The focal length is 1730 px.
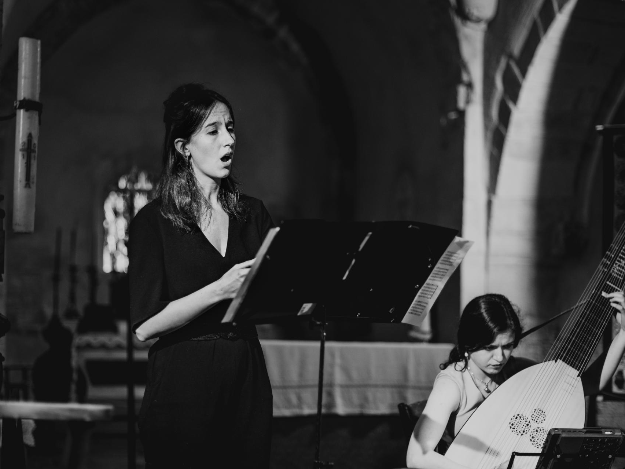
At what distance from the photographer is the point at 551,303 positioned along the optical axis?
45.8 ft

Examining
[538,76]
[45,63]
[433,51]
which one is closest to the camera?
[538,76]

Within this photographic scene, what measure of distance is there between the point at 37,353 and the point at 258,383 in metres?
17.6

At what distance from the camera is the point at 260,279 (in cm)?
430

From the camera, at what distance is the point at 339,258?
15.7 ft

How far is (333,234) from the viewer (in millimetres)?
4692

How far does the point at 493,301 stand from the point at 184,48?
18067 mm

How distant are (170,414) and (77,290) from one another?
60.6ft

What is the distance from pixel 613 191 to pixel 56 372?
292 inches

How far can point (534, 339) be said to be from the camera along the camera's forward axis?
523 inches

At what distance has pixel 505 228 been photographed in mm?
14082

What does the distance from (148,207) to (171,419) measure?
61cm

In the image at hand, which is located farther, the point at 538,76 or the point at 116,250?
the point at 116,250

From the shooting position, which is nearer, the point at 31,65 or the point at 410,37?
the point at 31,65

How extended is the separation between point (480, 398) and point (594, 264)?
8025mm

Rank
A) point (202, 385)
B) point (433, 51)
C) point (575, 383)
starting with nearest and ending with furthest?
point (202, 385), point (575, 383), point (433, 51)

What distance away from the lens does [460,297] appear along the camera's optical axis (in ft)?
47.3

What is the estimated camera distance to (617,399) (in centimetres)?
874

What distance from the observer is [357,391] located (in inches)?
431

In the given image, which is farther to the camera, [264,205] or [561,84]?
[561,84]

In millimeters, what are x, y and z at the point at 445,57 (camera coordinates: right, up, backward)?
(1195, 1586, -15525)

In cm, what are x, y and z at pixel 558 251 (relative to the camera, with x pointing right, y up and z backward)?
(195, -14, -1374)

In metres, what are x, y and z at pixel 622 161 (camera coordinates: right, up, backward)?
(1.67, 0.39, -9.32)
